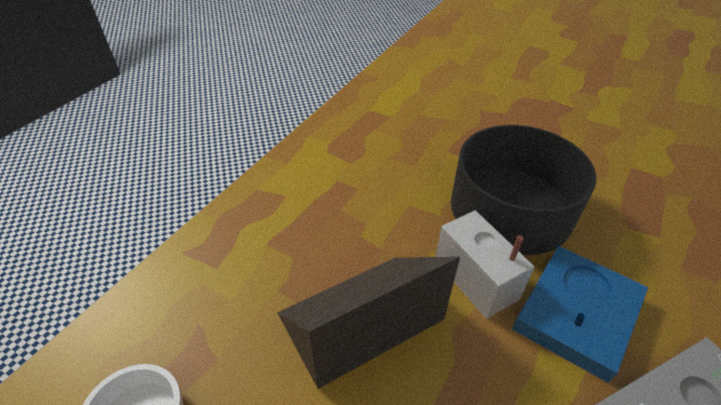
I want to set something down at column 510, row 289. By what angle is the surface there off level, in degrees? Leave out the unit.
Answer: 90
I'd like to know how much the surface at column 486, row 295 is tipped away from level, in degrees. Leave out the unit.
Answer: 90
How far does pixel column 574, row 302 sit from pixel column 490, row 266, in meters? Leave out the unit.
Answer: 0.077
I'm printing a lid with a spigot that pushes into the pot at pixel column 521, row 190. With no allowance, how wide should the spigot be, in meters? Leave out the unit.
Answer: 0.115
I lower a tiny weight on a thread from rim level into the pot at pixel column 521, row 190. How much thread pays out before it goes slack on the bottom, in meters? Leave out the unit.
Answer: 0.054
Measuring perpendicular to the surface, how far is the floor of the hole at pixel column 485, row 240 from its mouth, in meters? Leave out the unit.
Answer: 0.004
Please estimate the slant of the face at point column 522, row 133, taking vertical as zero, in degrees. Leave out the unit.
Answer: 0
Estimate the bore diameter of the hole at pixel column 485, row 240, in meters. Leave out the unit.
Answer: 0.018
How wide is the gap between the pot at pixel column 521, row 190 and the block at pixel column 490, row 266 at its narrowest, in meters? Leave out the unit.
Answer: 0.011
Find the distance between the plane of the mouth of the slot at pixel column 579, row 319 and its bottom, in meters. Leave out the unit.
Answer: 0.008
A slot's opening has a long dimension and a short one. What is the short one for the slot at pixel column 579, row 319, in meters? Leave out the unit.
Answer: 0.006
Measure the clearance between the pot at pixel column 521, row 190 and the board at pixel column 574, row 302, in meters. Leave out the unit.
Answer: 0.006
